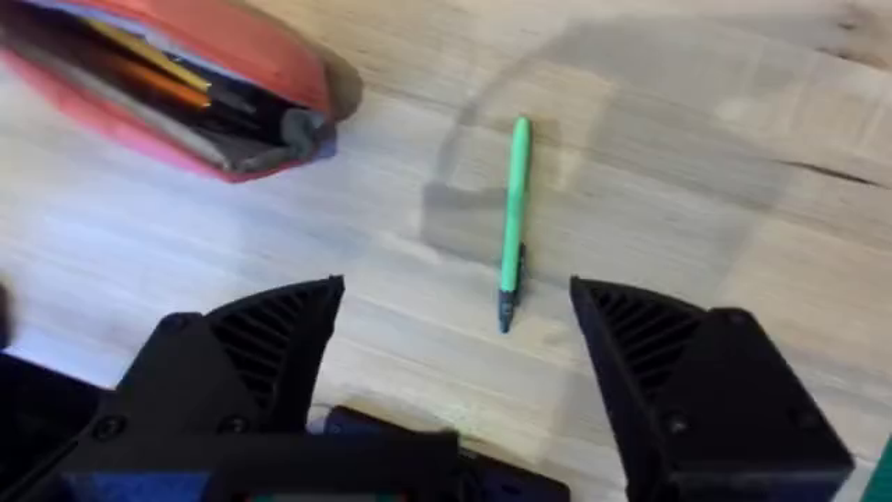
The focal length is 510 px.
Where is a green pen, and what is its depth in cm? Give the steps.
Position in the image: (512, 251)
Opposite edges: (507, 332), (524, 117)
Apparent span = √((524 - 507)² + (332 - 117)²) = 216 px
Physical span ≈ 14.7 cm
Distance from the camera = focal length · physical span / apparent span = 510 · 14.7 / 216 = 34.7 cm
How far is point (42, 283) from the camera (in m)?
0.425
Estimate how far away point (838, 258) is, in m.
0.309
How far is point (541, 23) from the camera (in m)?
0.297
